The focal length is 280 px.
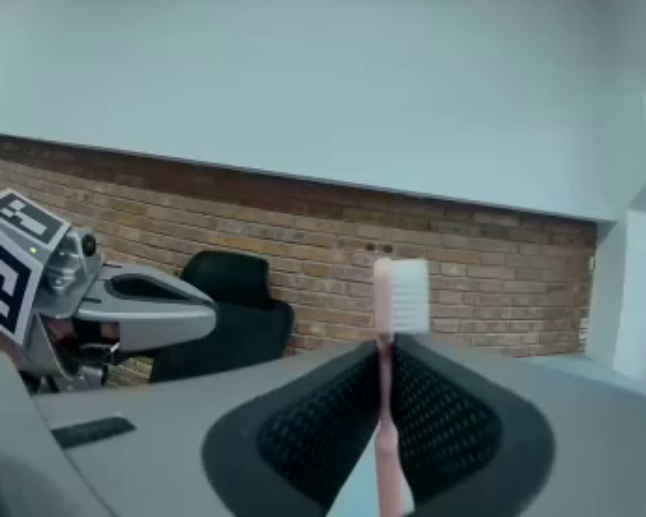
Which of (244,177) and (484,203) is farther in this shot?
(244,177)

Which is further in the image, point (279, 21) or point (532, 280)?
point (532, 280)

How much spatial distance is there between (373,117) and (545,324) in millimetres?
1187

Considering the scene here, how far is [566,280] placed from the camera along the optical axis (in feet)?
3.350

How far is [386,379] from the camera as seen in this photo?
112 mm

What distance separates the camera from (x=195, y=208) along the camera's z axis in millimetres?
1146

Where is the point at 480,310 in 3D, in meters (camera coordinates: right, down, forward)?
(0.638, 0.242, 1.076)

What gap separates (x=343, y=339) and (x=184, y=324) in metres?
0.966

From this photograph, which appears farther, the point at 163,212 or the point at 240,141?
the point at 163,212

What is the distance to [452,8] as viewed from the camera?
2.703 feet

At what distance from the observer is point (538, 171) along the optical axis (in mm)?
871

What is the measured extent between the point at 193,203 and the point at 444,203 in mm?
1029

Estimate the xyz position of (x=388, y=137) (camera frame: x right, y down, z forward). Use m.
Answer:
(0.223, -0.425, 0.917)

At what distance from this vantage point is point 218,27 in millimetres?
945

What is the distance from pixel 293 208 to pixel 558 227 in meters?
1.193

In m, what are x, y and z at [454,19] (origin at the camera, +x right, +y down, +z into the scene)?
(0.520, -1.006, 0.830)

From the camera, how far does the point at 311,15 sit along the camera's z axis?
2.947 ft

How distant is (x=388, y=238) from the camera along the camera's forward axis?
1088mm

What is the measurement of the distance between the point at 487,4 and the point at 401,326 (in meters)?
1.517

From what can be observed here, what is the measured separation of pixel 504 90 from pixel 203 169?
1.302 metres

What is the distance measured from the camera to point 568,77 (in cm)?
79.5
